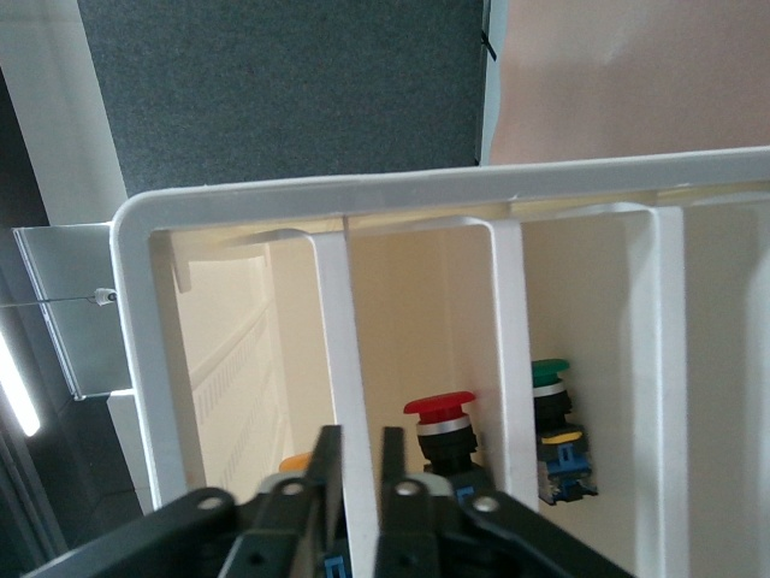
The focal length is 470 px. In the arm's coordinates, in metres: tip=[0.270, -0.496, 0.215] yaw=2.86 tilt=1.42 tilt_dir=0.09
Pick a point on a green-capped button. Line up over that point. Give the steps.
Green-capped button: pixel (550, 379)
Where the gripper would land: right of the image
Gap right in the image ≈ -0.085 m
Gap up in the image ≈ -0.040 m
Image right, in the arm's axes = (cos(yaw), sin(yaw)) = (cos(2.86), sin(2.86)) = (-0.961, 0.278)
Image up, in the arm's axes = (-sin(yaw), cos(yaw)) = (-0.278, -0.961)
Move = gap right × image right + gap up × image up = -0.085 × (-0.961, 0.278) + (-0.040) × (-0.278, -0.961) = (0.093, 0.015) m
New position = tip + move = (0.270, -0.496) + (0.093, 0.015) = (0.363, -0.481) m
Distance to move = √(0.093² + 0.015²) = 0.094 m
Lined up to begin with (within 0.02 m)? 0.094 ≥ 0.02, so no
